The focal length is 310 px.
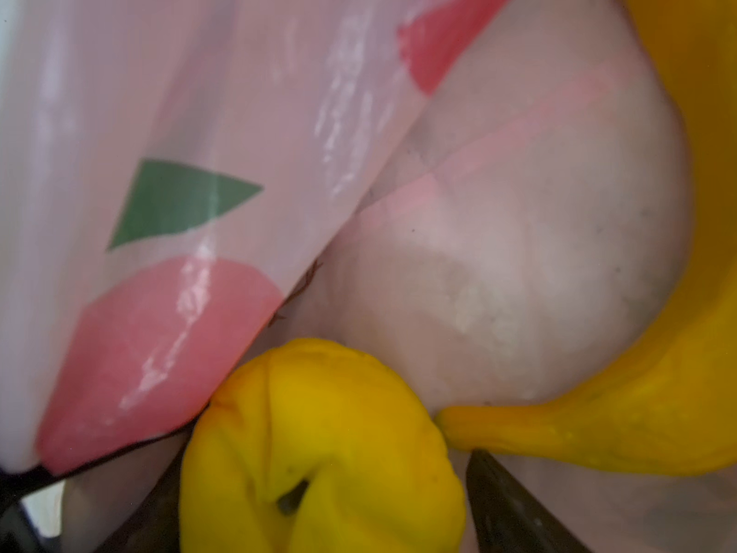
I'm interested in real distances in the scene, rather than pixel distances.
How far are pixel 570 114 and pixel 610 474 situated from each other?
0.10 m

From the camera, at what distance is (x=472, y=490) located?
3.55 inches

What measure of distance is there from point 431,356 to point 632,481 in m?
0.06

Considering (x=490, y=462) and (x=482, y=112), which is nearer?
(x=490, y=462)

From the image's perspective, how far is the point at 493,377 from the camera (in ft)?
0.34

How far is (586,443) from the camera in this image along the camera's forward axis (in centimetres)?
8.2

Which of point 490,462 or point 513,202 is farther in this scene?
point 513,202

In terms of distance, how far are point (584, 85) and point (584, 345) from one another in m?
0.07

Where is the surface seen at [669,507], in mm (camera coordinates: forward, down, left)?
(91, 60, -83)

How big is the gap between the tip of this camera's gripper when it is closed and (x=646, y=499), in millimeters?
88

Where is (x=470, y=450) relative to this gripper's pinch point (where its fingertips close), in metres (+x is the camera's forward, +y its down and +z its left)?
(0.005, -0.005, -0.041)

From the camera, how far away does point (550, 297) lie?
0.10 m

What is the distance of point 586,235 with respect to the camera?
100 mm

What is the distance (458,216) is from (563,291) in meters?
0.04

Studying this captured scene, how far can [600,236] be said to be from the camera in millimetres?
100

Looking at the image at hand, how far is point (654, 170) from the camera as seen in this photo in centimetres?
9.7

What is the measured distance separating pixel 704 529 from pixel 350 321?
0.11 meters

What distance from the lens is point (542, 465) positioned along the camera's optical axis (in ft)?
0.32

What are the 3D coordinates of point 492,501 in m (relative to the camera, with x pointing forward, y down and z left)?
(0.079, 0.053, -0.031)

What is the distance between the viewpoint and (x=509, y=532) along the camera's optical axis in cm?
7.2

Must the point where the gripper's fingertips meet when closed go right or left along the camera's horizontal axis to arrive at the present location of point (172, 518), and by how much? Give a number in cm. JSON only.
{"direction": "left", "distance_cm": 3.5}

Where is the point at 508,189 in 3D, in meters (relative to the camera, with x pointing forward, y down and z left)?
(0.107, -0.026, -0.045)

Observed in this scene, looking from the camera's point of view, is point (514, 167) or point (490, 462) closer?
point (490, 462)
